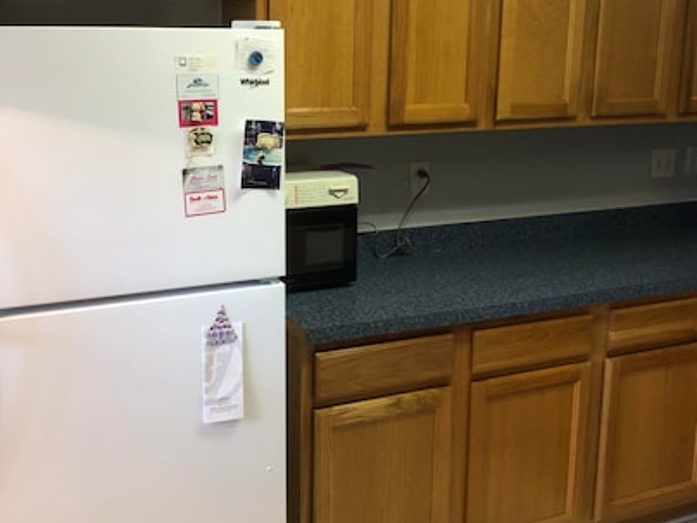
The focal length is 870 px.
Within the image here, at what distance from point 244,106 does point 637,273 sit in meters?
1.43

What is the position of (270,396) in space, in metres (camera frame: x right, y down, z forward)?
(-0.18, 0.31, 2.06)

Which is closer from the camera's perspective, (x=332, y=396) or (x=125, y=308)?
(x=125, y=308)

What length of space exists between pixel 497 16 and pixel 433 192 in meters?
0.64

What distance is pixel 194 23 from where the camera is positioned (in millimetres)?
2473

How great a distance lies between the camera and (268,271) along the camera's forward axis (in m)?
1.99

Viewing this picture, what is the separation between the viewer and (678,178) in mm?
3415

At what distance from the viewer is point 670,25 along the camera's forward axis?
286 centimetres

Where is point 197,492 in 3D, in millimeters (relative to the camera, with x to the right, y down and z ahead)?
(-349, 533, 2025)

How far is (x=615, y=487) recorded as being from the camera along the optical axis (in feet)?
9.05

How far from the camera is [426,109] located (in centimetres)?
253

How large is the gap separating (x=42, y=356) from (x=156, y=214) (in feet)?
1.23

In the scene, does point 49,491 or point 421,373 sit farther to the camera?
point 421,373

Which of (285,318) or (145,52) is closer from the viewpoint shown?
(145,52)

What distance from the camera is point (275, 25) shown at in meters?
1.94

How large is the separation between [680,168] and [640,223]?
11.2 inches

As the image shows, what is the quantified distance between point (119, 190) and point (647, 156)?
2221mm

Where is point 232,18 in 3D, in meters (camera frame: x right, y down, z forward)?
(-0.32, -0.68, 2.40)

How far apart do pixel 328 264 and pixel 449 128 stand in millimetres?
555

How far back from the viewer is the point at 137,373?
1.89 metres

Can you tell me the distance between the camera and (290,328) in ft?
7.31

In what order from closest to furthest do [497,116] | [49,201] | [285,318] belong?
[49,201] < [285,318] < [497,116]

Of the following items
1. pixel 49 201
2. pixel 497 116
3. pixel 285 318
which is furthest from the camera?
pixel 497 116
